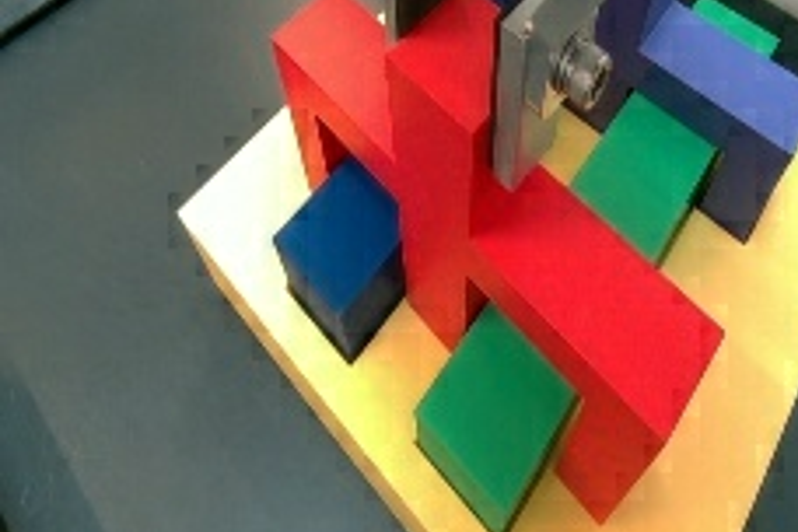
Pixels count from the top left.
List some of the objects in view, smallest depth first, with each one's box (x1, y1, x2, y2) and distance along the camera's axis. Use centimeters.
- blue block: [273, 158, 406, 360]; 19.7 cm
- green block: [570, 94, 714, 262]; 21.1 cm

